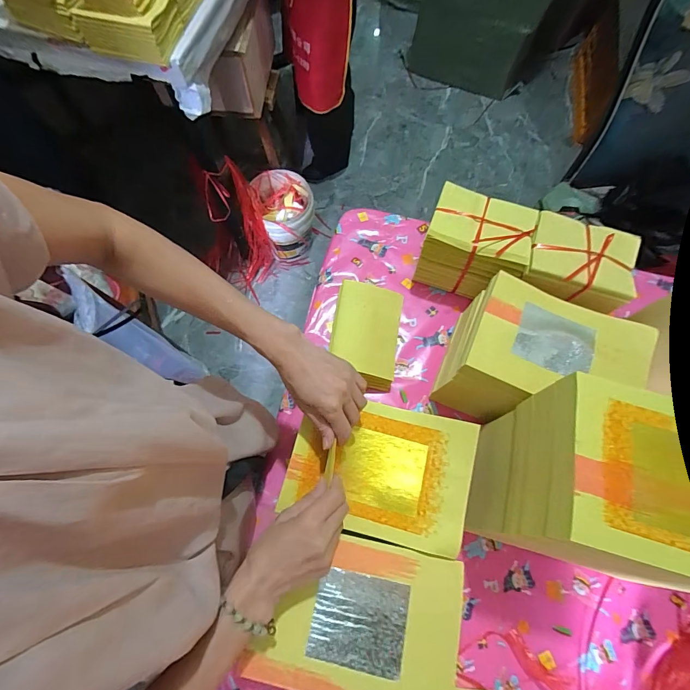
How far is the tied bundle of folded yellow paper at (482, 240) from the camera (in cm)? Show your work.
Endpoints: (426, 231), (529, 265)
Real size ~ 19.3 cm
Size in pixels = sqrt((529 - 426)**2 + (265 - 231)**2) = 108 px
Focal length ~ 360 px
Depth = focal length * real size / size in pixels = 360 * 19.3 / 108 = 64.3 cm
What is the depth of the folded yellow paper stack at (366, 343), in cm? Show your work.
Endpoints: (385, 289), (367, 392)
Real size ~ 18.3 cm
Size in pixels = sqrt((385 - 367)**2 + (392 - 289)**2) = 105 px
Depth = focal length * real size / size in pixels = 360 * 18.3 / 105 = 62.7 cm
